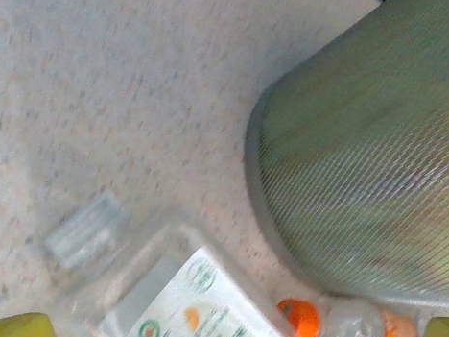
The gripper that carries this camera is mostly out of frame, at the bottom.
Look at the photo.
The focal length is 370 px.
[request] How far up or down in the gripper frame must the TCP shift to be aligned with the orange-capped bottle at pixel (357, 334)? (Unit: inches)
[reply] 5.3 inches down
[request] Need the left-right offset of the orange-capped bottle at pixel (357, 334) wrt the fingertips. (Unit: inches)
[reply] 3.4 inches to the right
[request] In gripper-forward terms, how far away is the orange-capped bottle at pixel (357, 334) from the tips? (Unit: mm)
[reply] 126 millimetres
